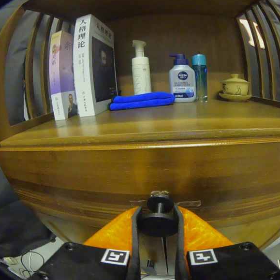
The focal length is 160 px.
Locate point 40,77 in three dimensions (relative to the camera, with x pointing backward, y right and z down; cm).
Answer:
(-29.2, -24.2, -17.1)

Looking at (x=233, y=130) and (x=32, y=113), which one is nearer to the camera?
(x=233, y=130)

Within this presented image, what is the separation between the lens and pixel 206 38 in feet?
1.186

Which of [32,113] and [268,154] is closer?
[268,154]

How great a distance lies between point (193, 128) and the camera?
0.460 ft

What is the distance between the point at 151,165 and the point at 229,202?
102 millimetres

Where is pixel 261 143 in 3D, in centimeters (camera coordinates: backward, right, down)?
(-11.3, 10.9, 0.2)

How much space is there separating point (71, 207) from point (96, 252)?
5.74 inches

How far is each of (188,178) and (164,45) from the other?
456mm

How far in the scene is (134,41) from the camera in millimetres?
321

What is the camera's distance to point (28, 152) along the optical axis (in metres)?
0.168

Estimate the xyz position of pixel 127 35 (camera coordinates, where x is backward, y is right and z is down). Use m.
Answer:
(-0.399, -0.054, -0.384)

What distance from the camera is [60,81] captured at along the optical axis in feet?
0.909

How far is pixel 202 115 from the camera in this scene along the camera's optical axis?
7.64 inches

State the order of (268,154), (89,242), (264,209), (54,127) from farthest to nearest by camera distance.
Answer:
(54,127) > (264,209) > (268,154) > (89,242)

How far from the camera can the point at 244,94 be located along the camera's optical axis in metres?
0.312

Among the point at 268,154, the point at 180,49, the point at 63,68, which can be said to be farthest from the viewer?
the point at 180,49

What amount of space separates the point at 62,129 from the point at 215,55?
46.8cm

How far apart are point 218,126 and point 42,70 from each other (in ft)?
1.258

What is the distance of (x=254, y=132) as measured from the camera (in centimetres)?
12.0

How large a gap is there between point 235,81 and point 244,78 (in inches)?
5.54

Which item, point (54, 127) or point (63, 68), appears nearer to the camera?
point (54, 127)

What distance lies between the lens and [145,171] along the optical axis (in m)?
0.142
